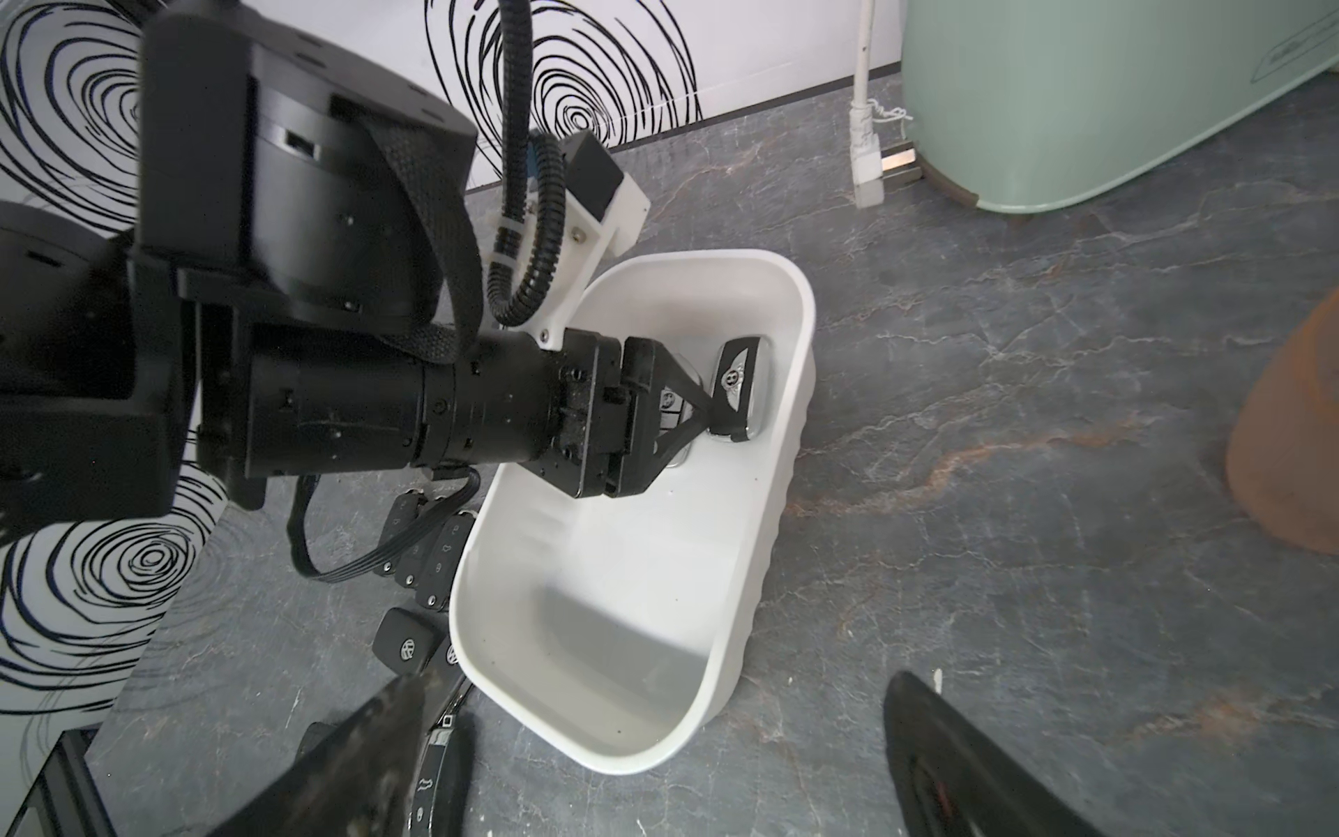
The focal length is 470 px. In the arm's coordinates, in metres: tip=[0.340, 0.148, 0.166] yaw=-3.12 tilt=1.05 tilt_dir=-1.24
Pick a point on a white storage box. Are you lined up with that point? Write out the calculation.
White storage box: pixel (607, 594)
Spot straight below the gripper: (819, 691)
Offset right in the image: about -0.116 m
Offset up in the image: about 0.048 m
Image right, in the arm's axes = (cos(yaw), sin(yaw)) = (cos(-3.12), sin(-3.12)) = (-1.000, -0.022)
Image up, in the arm's axes = (-sin(yaw), cos(yaw)) = (0.022, -1.000)
Move = offset right * image right + offset up * image up = -0.116 * (-1.000, -0.022) + 0.048 * (0.022, -1.000) = (0.117, -0.045) m
Target = tip + move = (0.340, 0.148) + (0.117, -0.045) = (0.457, 0.103) m
Length of the move = sqrt(0.117^2 + (-0.045)^2) = 0.125 m
Lined up (within 0.02 m)? 0.125 >= 0.02, so no
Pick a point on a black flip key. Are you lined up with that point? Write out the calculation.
Black flip key: pixel (406, 640)
Spot straight below the gripper: (819, 691)
Offset right in the image: about -0.272 m
Offset up in the image: about 0.028 m
Image right, in the arm's axes = (cos(yaw), sin(yaw)) = (cos(-3.12), sin(-3.12)) = (-1.000, -0.022)
Image up, in the arm's axes = (-sin(yaw), cos(yaw)) = (0.022, -1.000)
Move = offset right * image right + offset up * image up = -0.272 * (-1.000, -0.022) + 0.028 * (0.022, -1.000) = (0.273, -0.022) m
Target = tip + move = (0.340, 0.148) + (0.273, -0.022) = (0.613, 0.126) m
Length of the move = sqrt(0.273^2 + (-0.022)^2) = 0.274 m
Lined up (within 0.02 m)? 0.274 >= 0.02, so no
